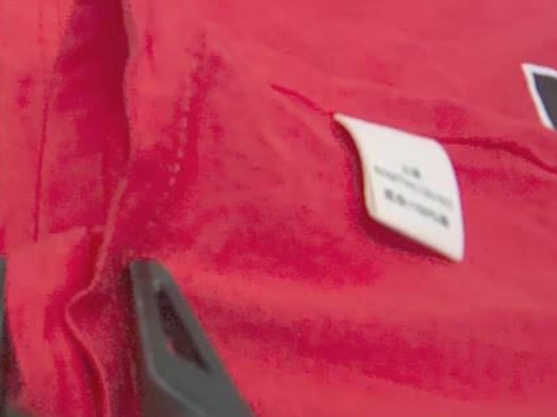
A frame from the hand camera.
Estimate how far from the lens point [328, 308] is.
Roughly 5 in.

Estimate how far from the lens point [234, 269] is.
Roughly 5 in.

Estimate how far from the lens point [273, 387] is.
Roughly 4 in.

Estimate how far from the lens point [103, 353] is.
Roughly 4 in.

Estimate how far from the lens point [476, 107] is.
Roughly 7 in.

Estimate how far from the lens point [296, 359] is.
Roughly 5 in.

